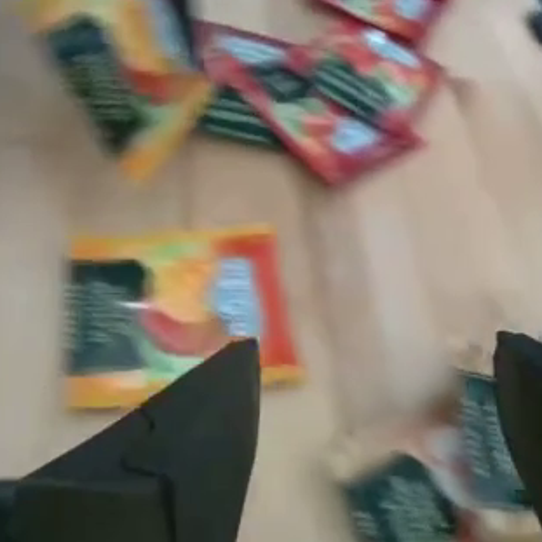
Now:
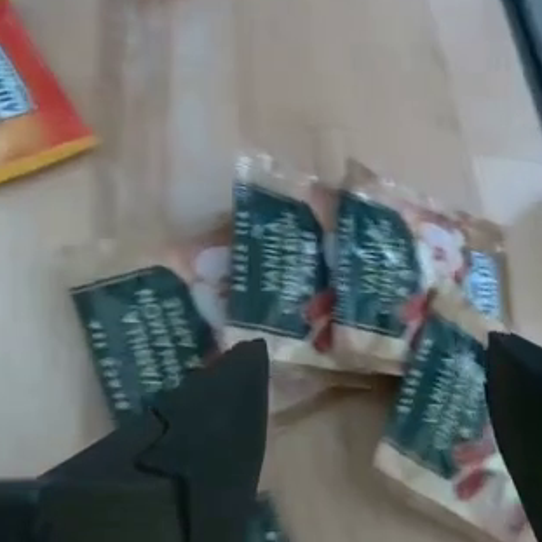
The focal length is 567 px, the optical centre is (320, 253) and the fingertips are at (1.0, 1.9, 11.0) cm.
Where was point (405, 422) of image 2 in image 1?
out of view
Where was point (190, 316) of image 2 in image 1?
[435, 496]
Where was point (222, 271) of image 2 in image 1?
[452, 451]
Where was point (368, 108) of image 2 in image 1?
[531, 270]
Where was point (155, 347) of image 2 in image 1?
[412, 529]
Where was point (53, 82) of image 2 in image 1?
[279, 307]
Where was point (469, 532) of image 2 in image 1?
out of view
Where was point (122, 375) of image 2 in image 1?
out of view
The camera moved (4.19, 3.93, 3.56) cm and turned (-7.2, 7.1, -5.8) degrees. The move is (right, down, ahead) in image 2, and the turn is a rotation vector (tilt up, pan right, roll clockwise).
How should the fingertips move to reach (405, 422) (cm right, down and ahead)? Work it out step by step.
Match in image 1: out of view, so can't triangulate
Depth by eye ≈ 15.6 cm
Right of the camera = (x − centre x) × depth / focal length = (405 − 320) × 15.6 / 567 = 2.3 cm
Down from the camera = (y − centre y) × depth / focal length = (422 − 253) × 15.6 / 567 = 4.6 cm
From the fingertips = (right, down, depth) − fingertips = (2.3, 4.6, 15.6) − (1.0, 1.9, 11.0) = (1.3, 2.7, 4.6) cm
Between the fingers? no
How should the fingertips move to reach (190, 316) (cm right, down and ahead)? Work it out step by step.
Match in image 1: (435, 496)
Lens distortion: small
With the camera's turn undone = (435, 496) rotated by (7.2, -7.1, 5.8) degrees = (340, 419)
Disparity in x = 340 − 190 = 150 px
Pixels from centre = 340 − 320 = 20 px
Depth = (focal length × move right − pixels from centre × move ahead) / disparity = (567 × 4.19 − 20 × 3.56) / 150 = (2375.73 − 71.2) / 150 = 2304.53 / 150 = 15.4 cm
Right of the camera = (x − centre x) × depth / focal length = (190 − 320) × 15.4 / 567 = -3.5 cm
Down from the camera = (y − centre y) × depth / focal length = (316 − 253) × 15.4 / 567 = 1.7 cm
From the fingertips = (right, down, depth) − fingertips = (-3.5, 1.7, 15.4) − (1.0, 1.9, 11.0) = (-4.5, -0.2, 4.4) cm
Between the fingers? no
